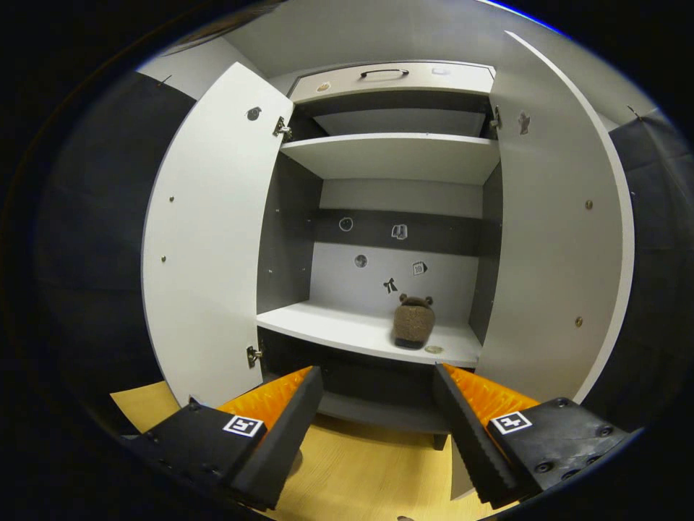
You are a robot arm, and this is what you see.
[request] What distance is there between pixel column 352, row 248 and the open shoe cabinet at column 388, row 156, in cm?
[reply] 32.5 cm
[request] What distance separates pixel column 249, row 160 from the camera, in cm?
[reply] 40.4 cm
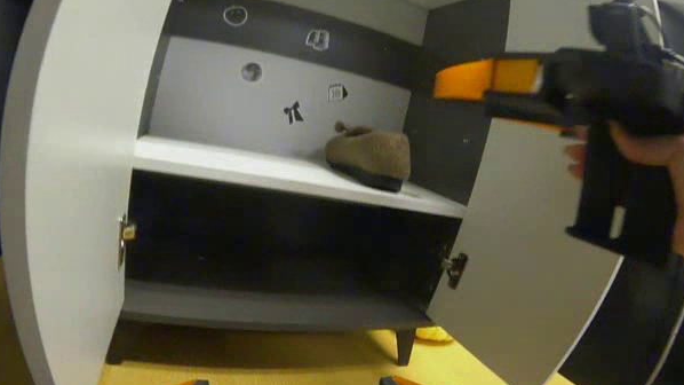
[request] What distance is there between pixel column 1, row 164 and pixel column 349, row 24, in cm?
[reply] 67.9 cm
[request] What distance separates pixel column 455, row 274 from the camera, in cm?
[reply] 51.9 cm
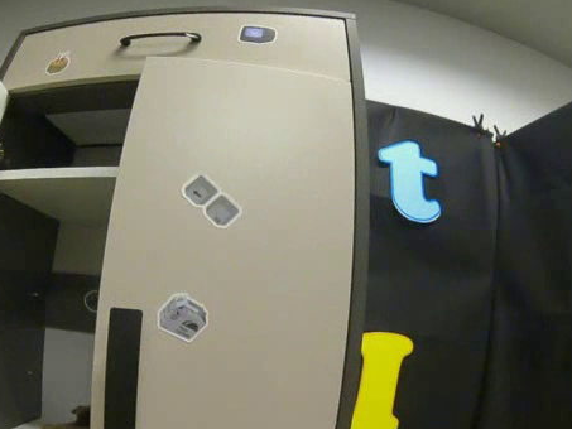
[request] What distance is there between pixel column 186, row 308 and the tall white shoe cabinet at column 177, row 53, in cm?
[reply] 42.0 cm
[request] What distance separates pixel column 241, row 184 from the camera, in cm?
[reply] 42.9 cm
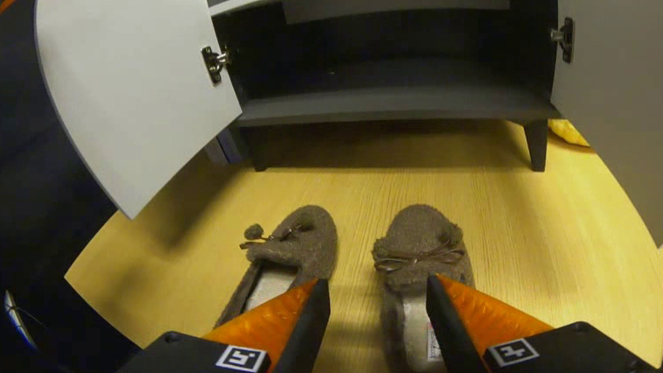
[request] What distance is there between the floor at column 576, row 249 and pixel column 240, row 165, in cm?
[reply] 55.3 cm
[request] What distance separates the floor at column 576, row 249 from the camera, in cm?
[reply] 21.3 cm
